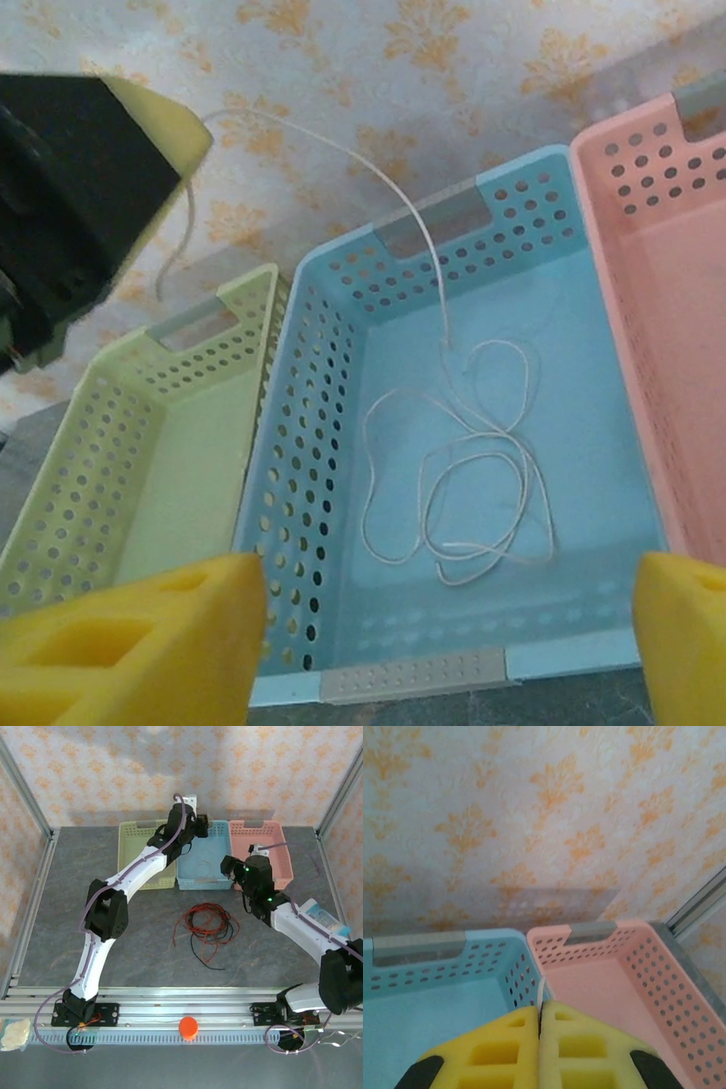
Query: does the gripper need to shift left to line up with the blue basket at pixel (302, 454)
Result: Yes
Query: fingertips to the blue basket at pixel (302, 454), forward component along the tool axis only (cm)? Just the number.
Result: 23.2
